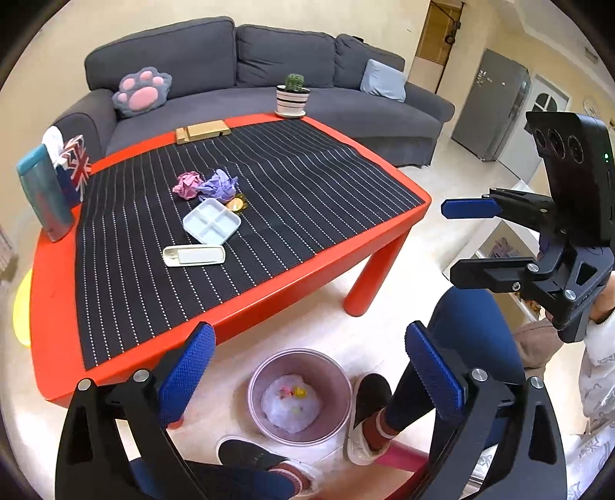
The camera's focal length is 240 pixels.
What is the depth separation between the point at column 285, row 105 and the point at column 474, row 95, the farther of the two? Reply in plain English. 150.5 cm.
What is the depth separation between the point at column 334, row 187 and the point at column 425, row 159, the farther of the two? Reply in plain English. 123.3 cm.
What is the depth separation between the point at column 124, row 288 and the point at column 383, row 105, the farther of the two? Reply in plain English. 90.7 cm.
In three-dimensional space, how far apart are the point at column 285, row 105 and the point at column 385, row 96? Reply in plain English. Looks like 127.9 cm.
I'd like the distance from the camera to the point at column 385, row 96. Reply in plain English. I'd say 136.3 cm.
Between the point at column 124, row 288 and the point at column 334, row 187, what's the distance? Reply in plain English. Around 34.6 cm.
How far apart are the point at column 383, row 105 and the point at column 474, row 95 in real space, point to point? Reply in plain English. About 248.1 cm apart.
